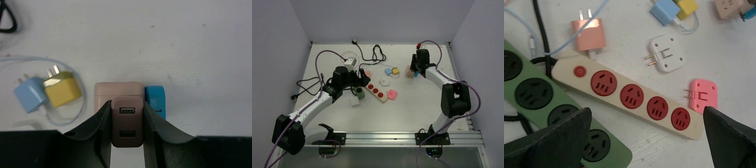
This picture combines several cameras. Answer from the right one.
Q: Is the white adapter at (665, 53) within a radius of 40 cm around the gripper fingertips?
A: yes
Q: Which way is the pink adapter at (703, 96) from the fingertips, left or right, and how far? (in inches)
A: right: 3.7
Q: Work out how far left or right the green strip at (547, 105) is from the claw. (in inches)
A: left: 4.6
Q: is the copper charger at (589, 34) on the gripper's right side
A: no
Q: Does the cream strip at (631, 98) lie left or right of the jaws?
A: left
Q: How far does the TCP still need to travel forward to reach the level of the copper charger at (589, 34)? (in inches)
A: 5.7
